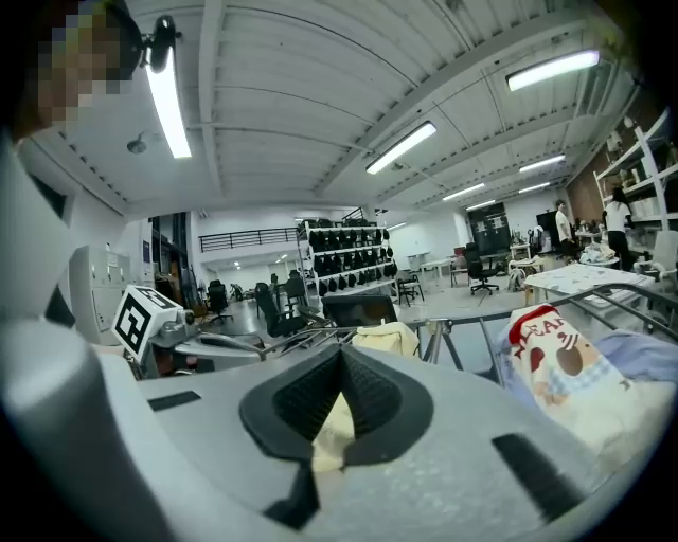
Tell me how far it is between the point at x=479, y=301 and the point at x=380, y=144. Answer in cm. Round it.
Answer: Just about 332 cm.
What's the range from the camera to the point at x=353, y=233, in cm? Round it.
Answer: Somewhere near 316 cm.
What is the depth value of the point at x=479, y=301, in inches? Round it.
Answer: Close to 99 in.
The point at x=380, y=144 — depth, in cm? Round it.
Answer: 204 cm from the camera.
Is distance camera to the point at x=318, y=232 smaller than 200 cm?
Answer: no
